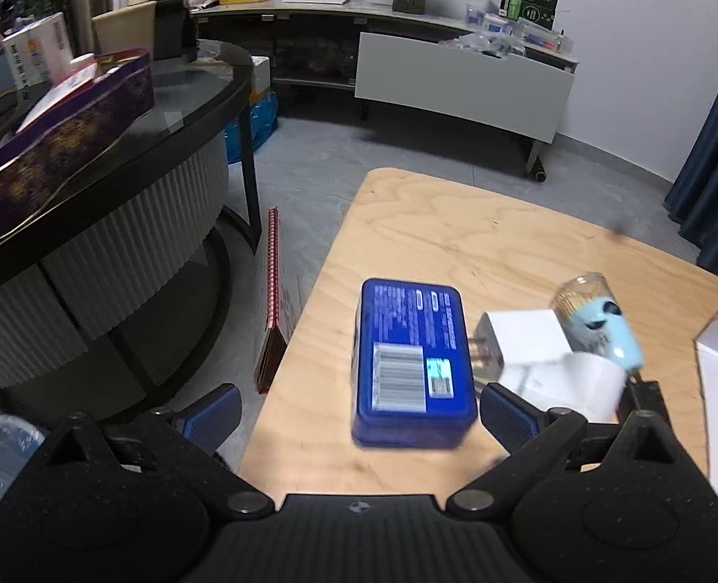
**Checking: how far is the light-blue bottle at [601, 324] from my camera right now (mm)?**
About 194 millimetres from the camera.

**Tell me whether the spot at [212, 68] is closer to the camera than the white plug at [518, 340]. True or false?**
False.

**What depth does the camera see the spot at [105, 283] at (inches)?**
The spot at [105, 283] sits about 13.3 inches away.

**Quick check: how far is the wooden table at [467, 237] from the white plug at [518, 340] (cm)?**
12.2 centimetres or so.

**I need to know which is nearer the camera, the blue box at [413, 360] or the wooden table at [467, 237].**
The blue box, it seems.

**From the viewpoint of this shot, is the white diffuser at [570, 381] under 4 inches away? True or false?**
False.

